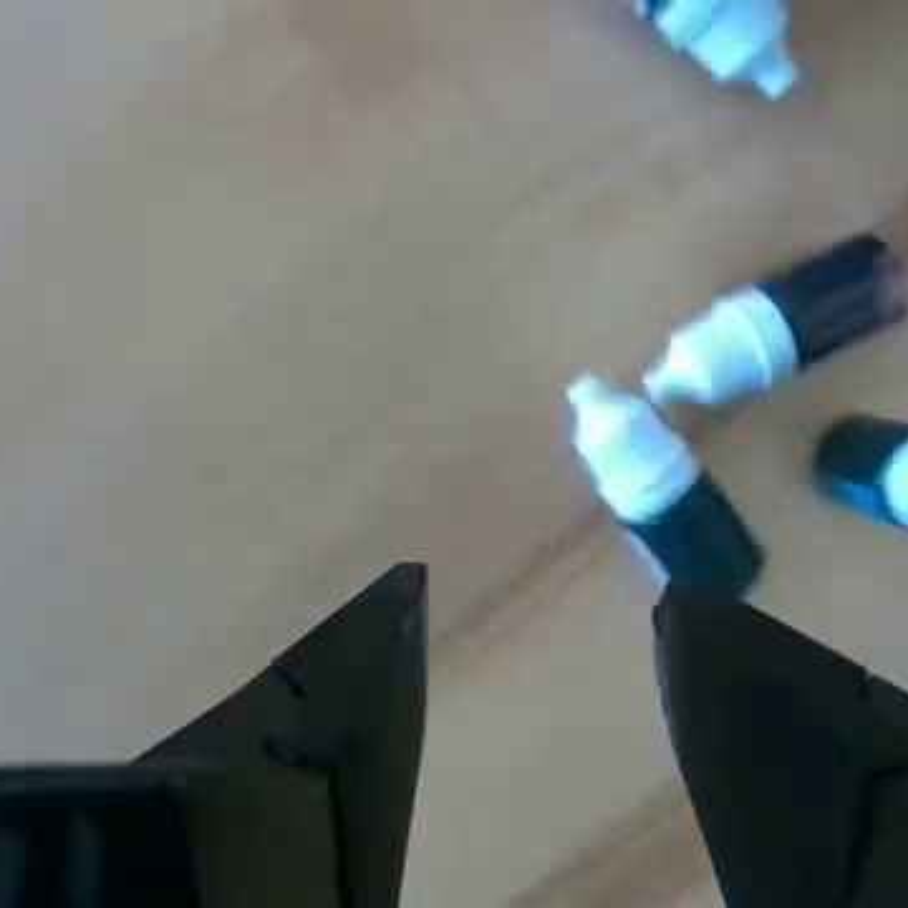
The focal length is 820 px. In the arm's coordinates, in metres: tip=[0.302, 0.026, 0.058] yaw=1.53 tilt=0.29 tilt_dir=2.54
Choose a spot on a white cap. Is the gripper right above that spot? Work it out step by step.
White cap: at (634, 452)
Spot straight below the gripper: (509, 556)
Offset right in the image ≈ 0.019 m
Offset up in the image ≈ 0.018 m
Image right, in the arm's axes = (cos(yaw), sin(yaw)) = (cos(1.53), sin(1.53)) = (0.041, 0.999)
Image up, in the arm's axes = (-sin(yaw), cos(yaw)) = (-0.999, 0.041)
Move = offset right × image right + offset up × image up = 0.019 × (0.041, 0.999) + 0.018 × (-0.999, 0.041) = (-0.017, 0.020) m
Target = tip + move = (0.302, 0.026) + (-0.017, 0.020) = (0.285, 0.046) m
Distance to move = √((-0.017)² + 0.020²) = 0.026 m
Lined up (within 0.02 m)? 0.026 ≥ 0.02, so no
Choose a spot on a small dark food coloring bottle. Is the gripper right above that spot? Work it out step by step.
Small dark food coloring bottle: at (785, 319)
Spot straight below the gripper: (509, 556)
Offset right in the image ≈ 0.042 m
Offset up in the image ≈ 0.039 m
Image right, in the arm's axes = (cos(yaw), sin(yaw)) = (cos(1.53), sin(1.53)) = (0.041, 0.999)
Image up, in the arm's axes = (-sin(yaw), cos(yaw)) = (-0.999, 0.041)
Move = offset right × image right + offset up × image up = 0.042 × (0.041, 0.999) + 0.039 × (-0.999, 0.041) = (-0.037, 0.044) m
Target = tip + move = (0.302, 0.026) + (-0.037, 0.044) = (0.265, 0.070) m
Distance to move = √((-0.037)² + 0.044²) = 0.057 m
Lined up (within 0.02 m)? 0.057 ≥ 0.02, so no
